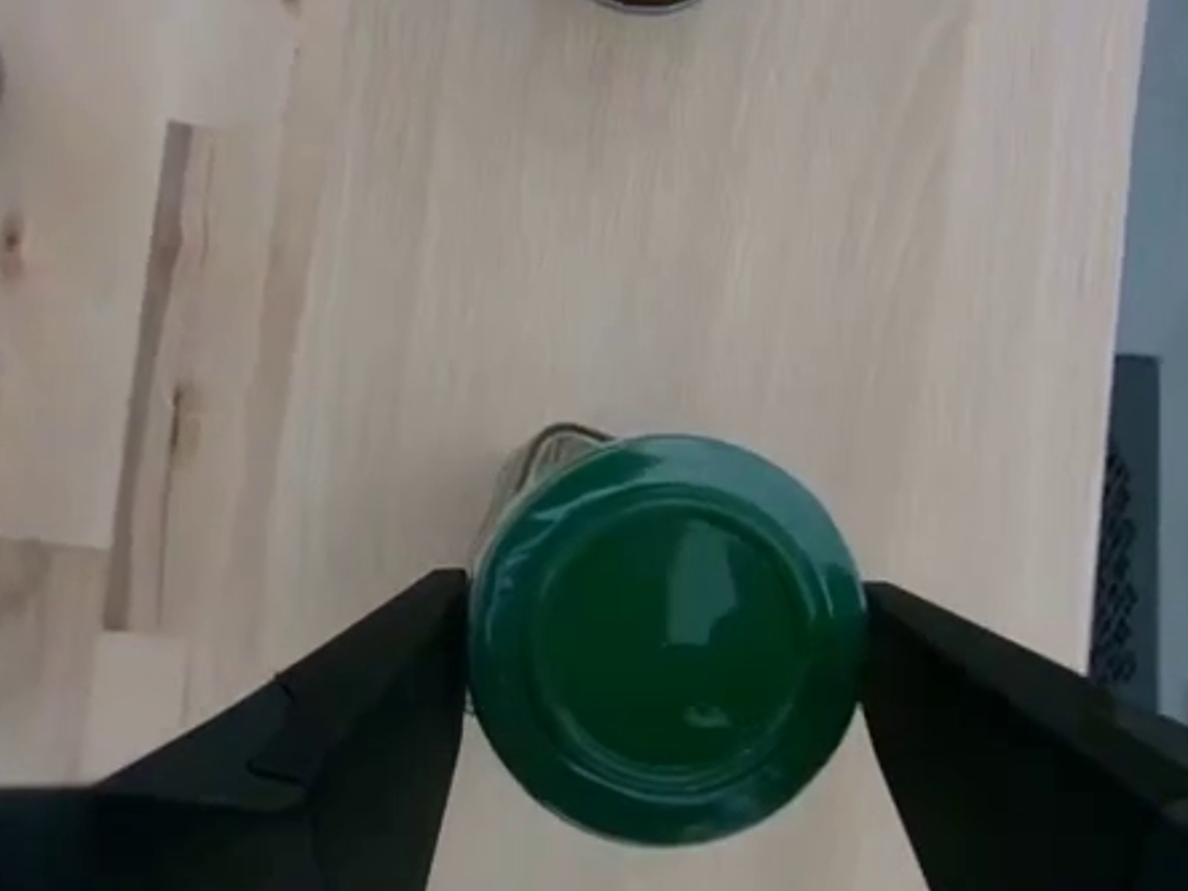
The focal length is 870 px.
Determine whether the green-lidded jar @ 667,603 is narrower than 30 millimetres. (yes/no)
no
